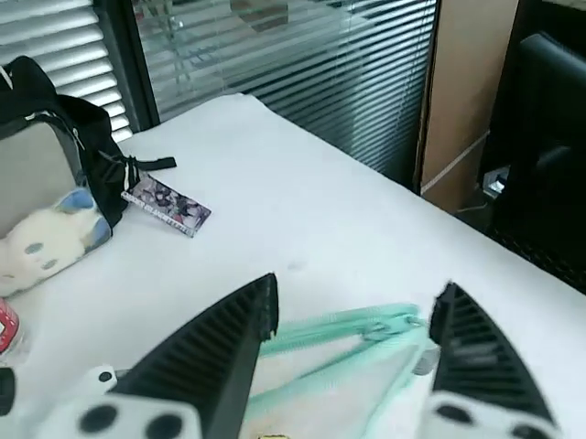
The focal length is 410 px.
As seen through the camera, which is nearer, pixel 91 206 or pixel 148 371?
pixel 148 371

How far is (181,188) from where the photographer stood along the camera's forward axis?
0.559 meters

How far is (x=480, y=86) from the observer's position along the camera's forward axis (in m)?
1.163

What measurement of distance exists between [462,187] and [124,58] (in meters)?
1.159

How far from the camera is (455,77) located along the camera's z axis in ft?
3.430

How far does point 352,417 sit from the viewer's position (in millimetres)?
358

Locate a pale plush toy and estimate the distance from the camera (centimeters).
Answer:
[41,242], 41.5 centimeters

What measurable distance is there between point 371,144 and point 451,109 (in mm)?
229

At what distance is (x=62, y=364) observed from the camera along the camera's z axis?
384 millimetres

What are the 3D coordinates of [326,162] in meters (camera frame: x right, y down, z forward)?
(0.036, -0.085, 0.610)

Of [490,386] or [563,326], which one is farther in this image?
[563,326]

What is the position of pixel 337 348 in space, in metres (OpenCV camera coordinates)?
(0.034, 0.126, 0.403)

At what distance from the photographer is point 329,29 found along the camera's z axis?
84.8 cm

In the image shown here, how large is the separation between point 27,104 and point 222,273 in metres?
0.243

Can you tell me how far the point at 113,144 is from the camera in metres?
0.477

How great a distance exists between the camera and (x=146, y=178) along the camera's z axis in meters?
0.514

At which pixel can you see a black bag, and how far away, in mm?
(63, 137), 394 mm

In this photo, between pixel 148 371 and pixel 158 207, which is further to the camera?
pixel 158 207

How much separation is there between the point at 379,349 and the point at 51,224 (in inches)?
14.67

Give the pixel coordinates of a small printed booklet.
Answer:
(167, 203)
